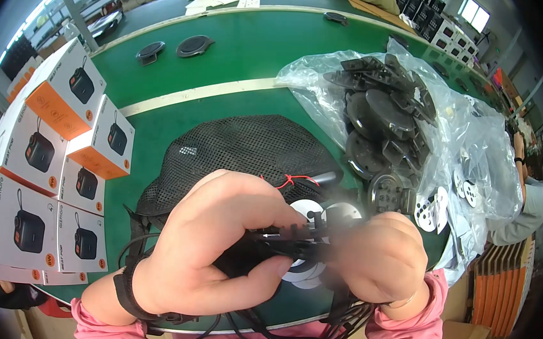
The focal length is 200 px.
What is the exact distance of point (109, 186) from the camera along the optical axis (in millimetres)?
267

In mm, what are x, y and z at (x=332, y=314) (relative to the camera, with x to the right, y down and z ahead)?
(90, 203, 214)

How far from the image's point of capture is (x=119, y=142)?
250 mm

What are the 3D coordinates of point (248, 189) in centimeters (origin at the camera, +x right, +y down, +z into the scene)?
(-1.2, 1.0, 10.1)

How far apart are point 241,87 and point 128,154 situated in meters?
0.244

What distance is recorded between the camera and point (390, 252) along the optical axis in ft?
0.305

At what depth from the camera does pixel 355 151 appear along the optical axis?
292 millimetres

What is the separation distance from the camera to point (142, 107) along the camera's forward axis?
32.7 centimetres

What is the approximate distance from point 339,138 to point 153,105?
359 millimetres

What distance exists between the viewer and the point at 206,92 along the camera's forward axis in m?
0.345

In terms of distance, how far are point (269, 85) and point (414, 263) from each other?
0.364 meters

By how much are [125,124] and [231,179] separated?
30.4cm

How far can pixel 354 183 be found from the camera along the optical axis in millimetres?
299

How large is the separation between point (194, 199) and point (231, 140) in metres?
0.156

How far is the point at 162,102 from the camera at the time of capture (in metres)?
0.333

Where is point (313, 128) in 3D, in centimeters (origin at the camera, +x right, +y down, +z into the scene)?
(7.3, -7.1, 32.7)

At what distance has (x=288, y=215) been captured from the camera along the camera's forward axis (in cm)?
9.3
